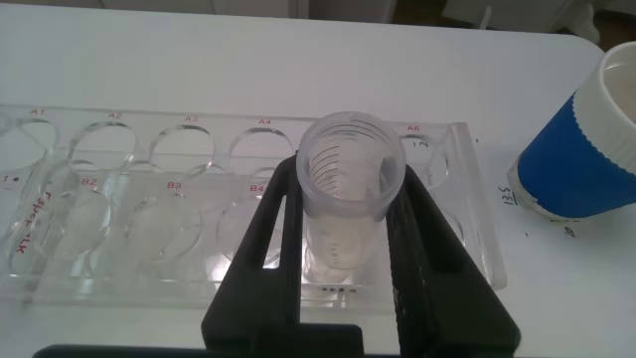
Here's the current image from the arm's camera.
**Question:** What's the range from the camera to the tube at pixel <342, 239>? No need to be exact. Write numbers in words.
**Answer:** twelve centimetres

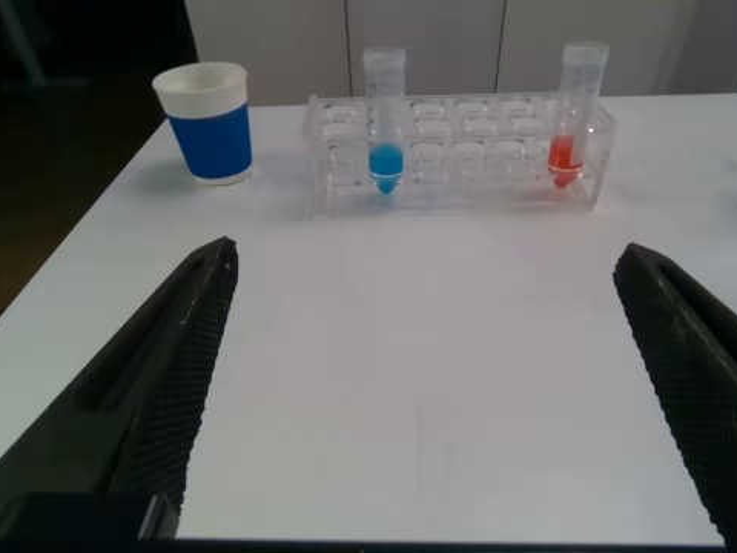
**Question:** What's the range from the camera to the blue-pigment tube at pixel <384, 139>? No need to be exact. Write numbers in words.
**Answer:** thirty-nine centimetres

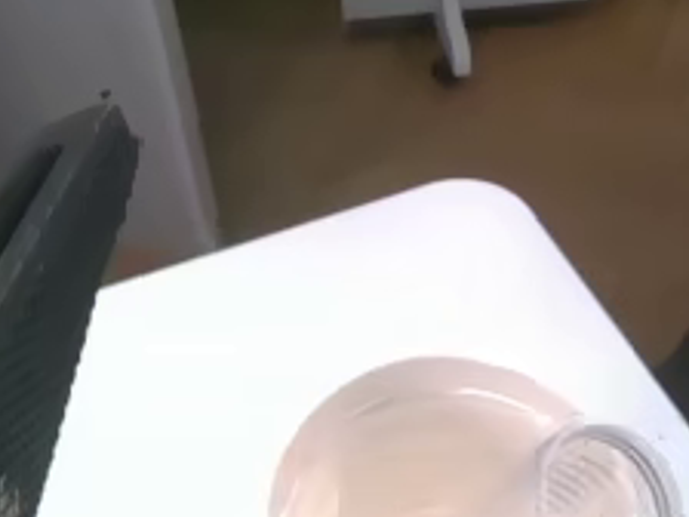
**Question:** What's the range from the camera to the point at <364, 213>? No need to be exact. Write numbers in words.
**Answer:** thirty-eight centimetres

